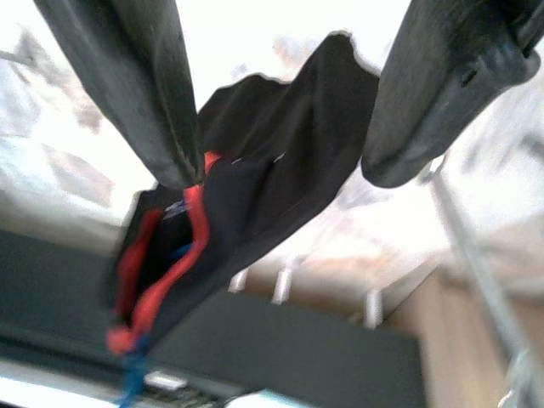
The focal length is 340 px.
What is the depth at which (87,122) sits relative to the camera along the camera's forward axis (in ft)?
3.741

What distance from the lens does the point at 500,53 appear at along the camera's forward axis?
0.212 feet

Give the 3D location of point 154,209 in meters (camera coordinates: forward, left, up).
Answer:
(0.331, 0.116, 0.002)

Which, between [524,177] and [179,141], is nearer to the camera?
[179,141]

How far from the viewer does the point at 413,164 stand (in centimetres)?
8.3

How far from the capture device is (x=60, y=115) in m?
1.138

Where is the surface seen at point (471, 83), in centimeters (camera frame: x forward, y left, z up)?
(6.7, -4.0, 2.6)

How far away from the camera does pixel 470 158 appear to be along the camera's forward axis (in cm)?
96.2

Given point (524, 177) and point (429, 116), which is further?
point (524, 177)

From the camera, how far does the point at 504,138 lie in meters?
0.904

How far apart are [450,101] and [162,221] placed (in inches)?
11.58

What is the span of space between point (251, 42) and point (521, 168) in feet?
2.726

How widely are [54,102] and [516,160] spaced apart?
4.683 feet

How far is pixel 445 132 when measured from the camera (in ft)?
0.232

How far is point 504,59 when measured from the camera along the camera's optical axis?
0.065 m

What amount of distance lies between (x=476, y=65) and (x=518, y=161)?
109.6 centimetres

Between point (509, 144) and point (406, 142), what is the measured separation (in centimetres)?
105.2

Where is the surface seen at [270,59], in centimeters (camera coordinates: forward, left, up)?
(88.4, 0.5, 40.0)

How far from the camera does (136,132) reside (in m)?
0.069

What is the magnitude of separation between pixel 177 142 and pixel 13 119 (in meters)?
1.469
